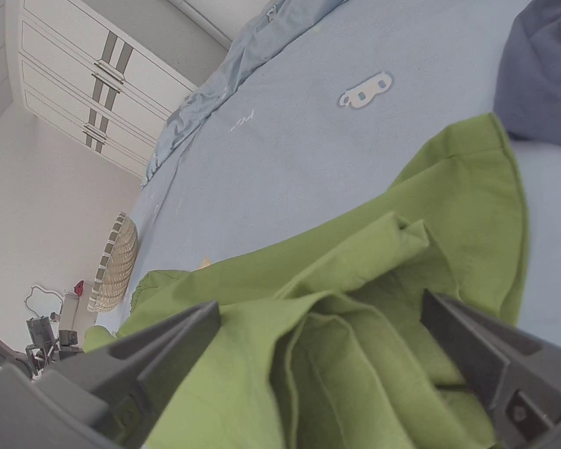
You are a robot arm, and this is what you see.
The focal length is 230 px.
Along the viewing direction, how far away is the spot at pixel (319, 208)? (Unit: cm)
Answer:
15.0 cm
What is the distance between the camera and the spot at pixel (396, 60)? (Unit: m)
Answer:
0.143 m
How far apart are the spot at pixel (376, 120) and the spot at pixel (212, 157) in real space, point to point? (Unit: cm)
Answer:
30.7 cm
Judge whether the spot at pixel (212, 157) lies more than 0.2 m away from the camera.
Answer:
yes
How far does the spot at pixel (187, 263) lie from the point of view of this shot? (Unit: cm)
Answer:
28.0 cm
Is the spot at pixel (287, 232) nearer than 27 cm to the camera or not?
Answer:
yes
